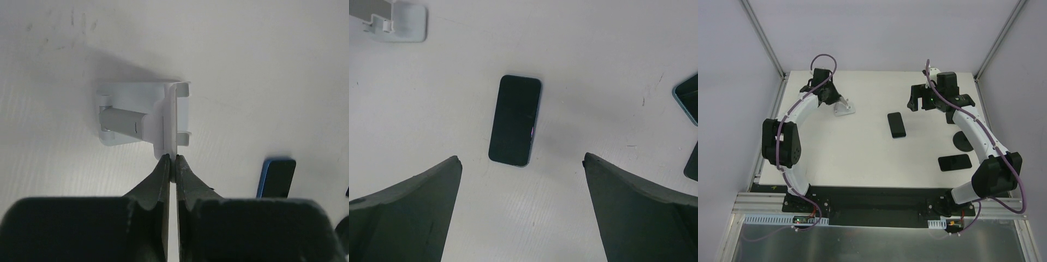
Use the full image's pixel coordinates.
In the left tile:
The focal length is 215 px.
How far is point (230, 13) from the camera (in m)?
0.271
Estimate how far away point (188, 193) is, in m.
0.081
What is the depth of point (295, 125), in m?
0.370
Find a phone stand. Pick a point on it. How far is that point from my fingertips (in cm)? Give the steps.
Where the fingertips would meet: at (173, 158), depth ≈ 14.9 cm
Phone stand: at (139, 117), depth ≈ 17.2 cm
Ahead = object depth - fingertip depth = 17.2 - 14.9 = 2.3 cm
Right of the fingertips ≈ -2.8 cm
Down from the fingertips ≈ -3.1 cm
Distance = sqrt(ahead^2 + right^2 + down^2) = sqrt(2.3^2 + (-2.8)^2 + (-3.1)^2) = 4.8 cm
